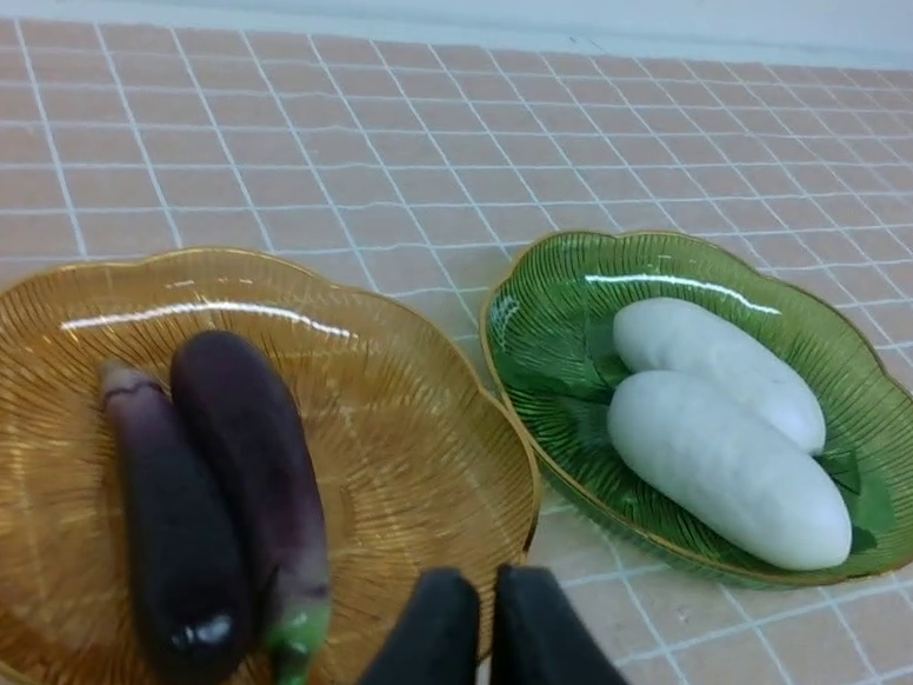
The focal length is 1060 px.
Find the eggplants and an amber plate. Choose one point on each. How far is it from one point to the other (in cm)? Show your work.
Eggplants: at (213, 497), depth ≈ 40.8 cm
Amber plate: at (2, 437), depth ≈ 42.9 cm
Difference across the image ≈ 9.2 cm
Depth difference = 42.9 - 40.8 = 2.1 cm
Straight-line distance = √(difference across the image² + depth difference²) = √(9.2² + 2.1²) = 9.4 cm
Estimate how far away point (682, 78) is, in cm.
92.7
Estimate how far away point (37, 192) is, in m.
0.562
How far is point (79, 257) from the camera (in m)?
0.535
